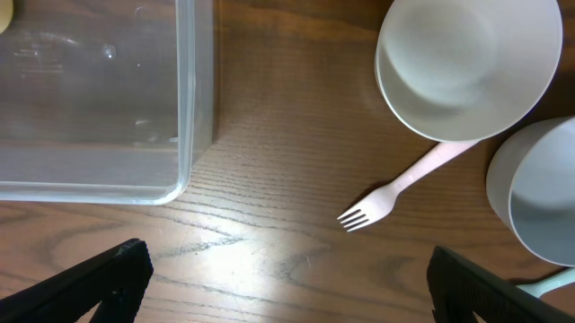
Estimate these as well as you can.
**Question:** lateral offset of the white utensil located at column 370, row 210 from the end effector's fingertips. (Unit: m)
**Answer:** right by 0.074 m

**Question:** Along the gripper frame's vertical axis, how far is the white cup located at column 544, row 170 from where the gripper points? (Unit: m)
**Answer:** down by 0.042 m

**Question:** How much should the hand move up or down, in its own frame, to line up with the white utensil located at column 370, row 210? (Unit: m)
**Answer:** down by 0.076 m

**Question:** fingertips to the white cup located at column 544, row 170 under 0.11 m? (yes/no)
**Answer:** no

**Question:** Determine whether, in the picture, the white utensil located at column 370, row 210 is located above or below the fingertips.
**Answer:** above

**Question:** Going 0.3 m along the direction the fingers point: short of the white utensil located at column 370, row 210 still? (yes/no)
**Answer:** no

